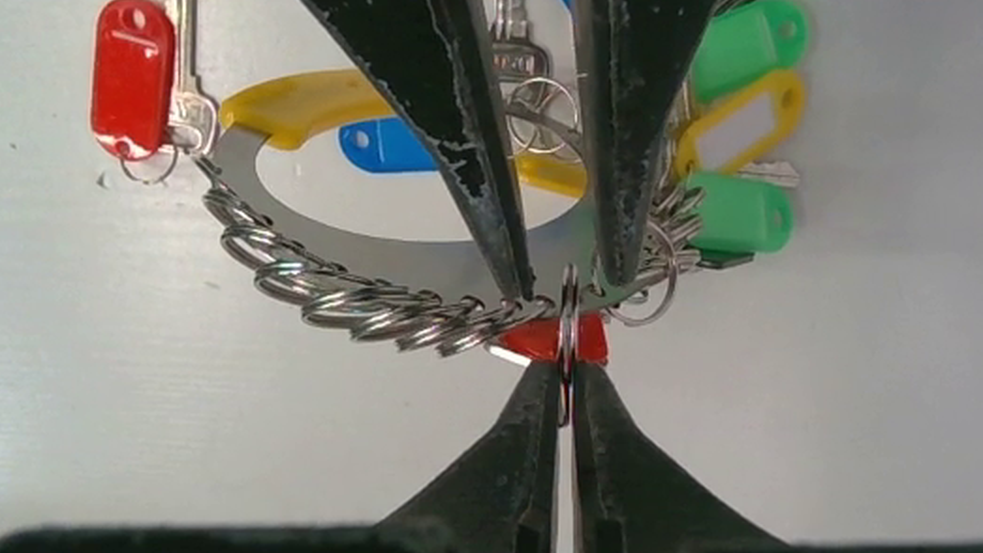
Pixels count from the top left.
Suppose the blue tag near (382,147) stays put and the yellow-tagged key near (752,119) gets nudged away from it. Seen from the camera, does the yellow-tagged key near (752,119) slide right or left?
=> Right.
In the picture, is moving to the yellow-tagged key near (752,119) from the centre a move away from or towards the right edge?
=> Towards.
